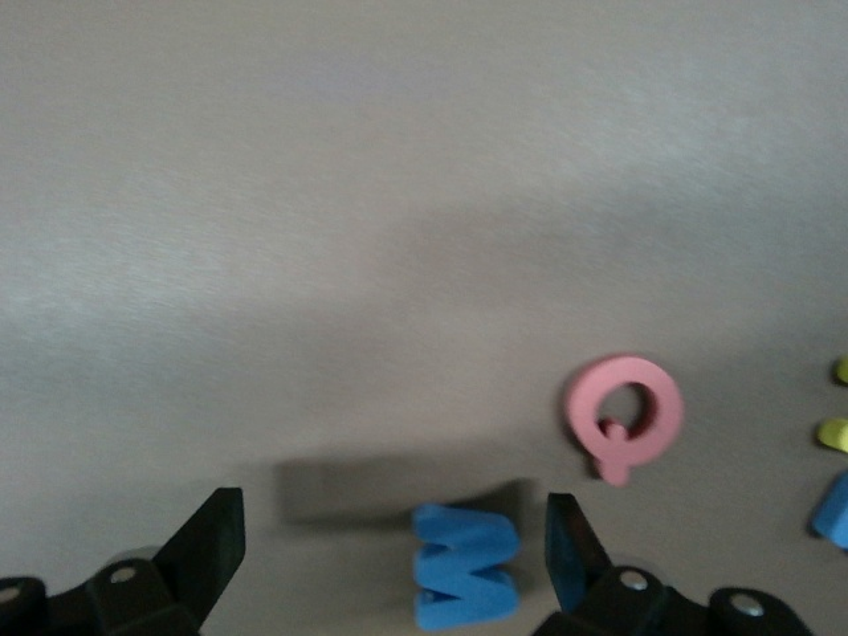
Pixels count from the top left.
Check: the blue letter at (463,567) lies to the left of the end effector? True or false? Answer: false
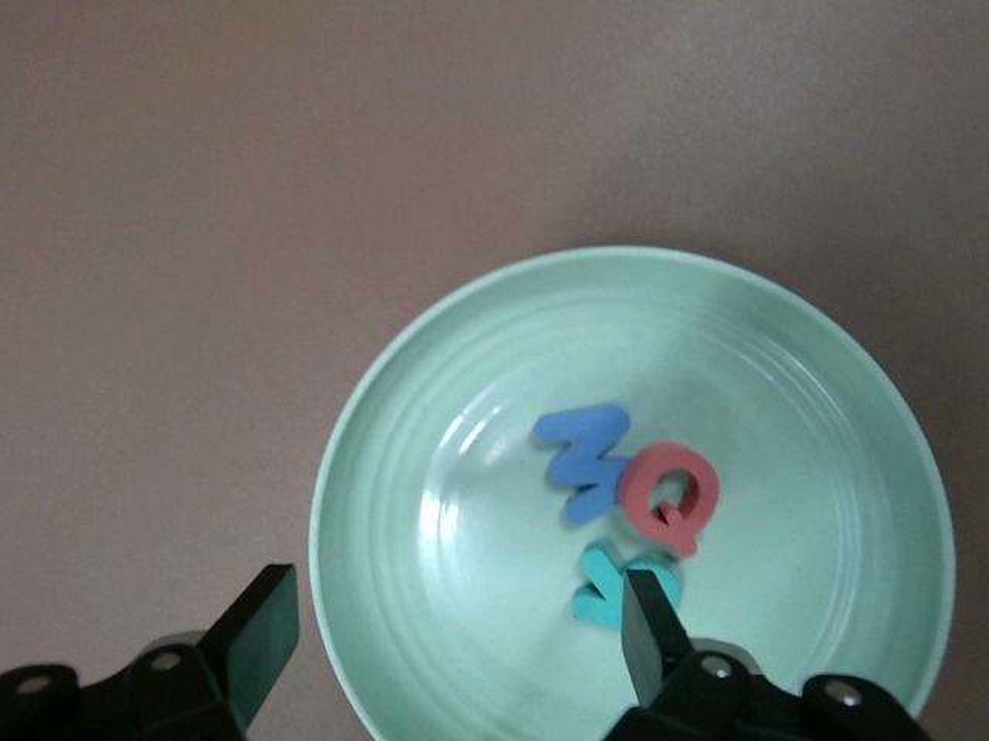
Check: the teal letter at (606,587) lies to the left of the end effector? True or false? Answer: false
